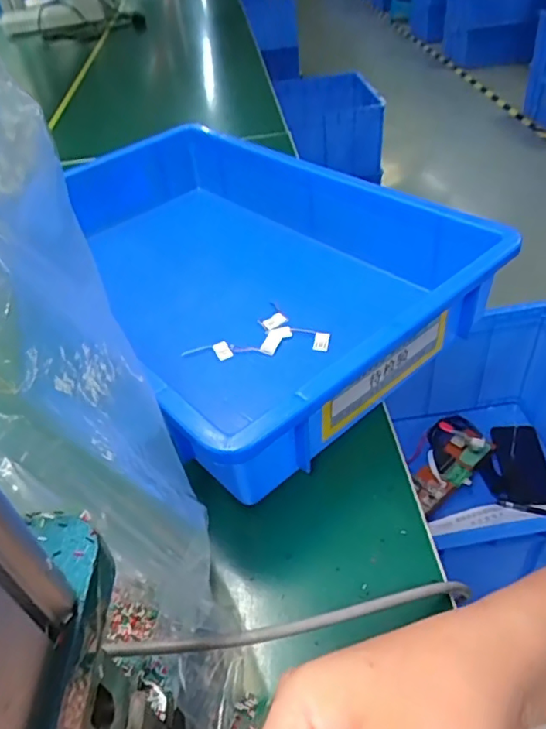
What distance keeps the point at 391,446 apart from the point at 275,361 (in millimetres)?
116

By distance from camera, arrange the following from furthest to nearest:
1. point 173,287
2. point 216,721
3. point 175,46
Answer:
point 175,46
point 173,287
point 216,721

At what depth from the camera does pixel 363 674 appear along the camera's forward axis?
200 mm

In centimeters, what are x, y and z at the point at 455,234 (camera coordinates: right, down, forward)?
(14.5, -10.2, 43.7)

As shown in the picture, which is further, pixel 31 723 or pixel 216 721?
pixel 216 721

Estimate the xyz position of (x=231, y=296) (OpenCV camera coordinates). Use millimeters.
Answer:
(-38, -62, 510)

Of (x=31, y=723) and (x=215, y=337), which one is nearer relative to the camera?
(x=31, y=723)

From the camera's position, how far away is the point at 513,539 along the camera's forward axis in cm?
64.2

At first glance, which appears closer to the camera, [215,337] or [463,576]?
[215,337]

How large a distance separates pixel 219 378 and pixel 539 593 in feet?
0.867

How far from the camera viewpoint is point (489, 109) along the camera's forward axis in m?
2.270

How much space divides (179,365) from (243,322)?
69 millimetres

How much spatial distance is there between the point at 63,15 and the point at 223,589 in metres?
1.328

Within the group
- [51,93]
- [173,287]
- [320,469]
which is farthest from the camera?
[51,93]

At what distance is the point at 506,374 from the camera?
1.004 metres

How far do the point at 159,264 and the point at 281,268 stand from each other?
0.130m

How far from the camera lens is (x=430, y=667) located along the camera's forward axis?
0.661 ft

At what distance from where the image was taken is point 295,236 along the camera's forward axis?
22.56 inches

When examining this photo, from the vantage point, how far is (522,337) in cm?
94.3

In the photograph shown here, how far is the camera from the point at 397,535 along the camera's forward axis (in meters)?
0.329

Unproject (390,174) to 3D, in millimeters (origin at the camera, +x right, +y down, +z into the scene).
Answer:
(581, -935, 2721)

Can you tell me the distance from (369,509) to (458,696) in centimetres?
15.3

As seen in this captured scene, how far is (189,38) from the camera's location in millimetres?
2301
